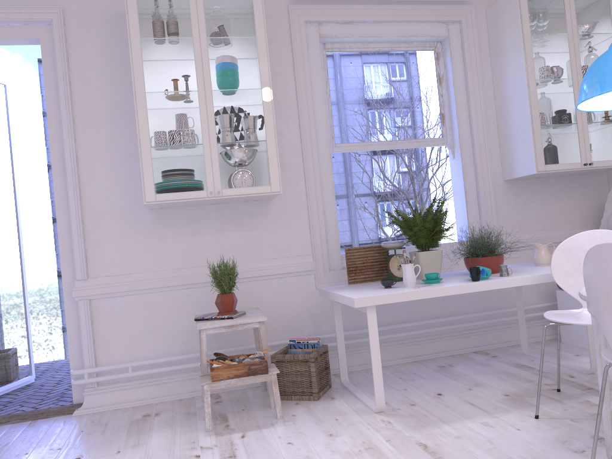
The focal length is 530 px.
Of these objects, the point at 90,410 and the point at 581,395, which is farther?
the point at 90,410

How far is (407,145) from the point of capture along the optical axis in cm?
403

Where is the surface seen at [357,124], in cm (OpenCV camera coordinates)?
(39, -79, 396)

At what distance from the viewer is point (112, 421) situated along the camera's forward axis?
10.1 feet

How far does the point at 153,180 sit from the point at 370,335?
4.99 ft

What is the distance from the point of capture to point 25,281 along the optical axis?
4202mm

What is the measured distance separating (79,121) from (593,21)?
3.64 meters

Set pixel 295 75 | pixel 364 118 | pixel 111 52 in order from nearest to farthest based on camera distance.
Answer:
1. pixel 111 52
2. pixel 295 75
3. pixel 364 118

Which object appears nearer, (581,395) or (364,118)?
(581,395)

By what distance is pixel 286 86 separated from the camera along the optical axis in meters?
3.70

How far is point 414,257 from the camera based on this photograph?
2955 millimetres

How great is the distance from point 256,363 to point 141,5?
217 centimetres

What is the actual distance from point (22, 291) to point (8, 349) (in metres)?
0.46

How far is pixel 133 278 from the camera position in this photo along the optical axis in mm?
3419

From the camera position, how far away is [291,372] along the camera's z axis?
3.14 meters

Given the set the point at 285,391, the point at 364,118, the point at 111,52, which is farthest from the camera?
the point at 364,118

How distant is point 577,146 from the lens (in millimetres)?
3753

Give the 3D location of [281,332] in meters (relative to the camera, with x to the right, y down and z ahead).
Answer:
(-0.17, 0.71, 3.63)

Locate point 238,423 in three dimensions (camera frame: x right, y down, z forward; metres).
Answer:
(-0.36, 1.03, 2.82)

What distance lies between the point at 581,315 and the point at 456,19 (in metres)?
2.46

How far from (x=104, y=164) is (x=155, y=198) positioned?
22.8 inches

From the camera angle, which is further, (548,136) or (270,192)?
(548,136)

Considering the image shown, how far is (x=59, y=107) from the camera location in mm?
3409
